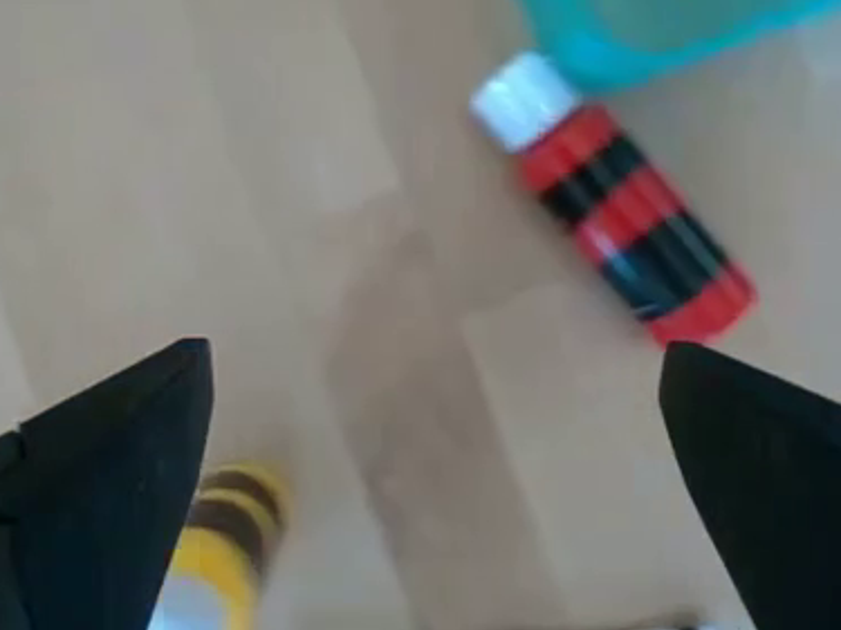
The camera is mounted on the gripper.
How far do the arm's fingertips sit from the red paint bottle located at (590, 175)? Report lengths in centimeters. about 13.3 cm
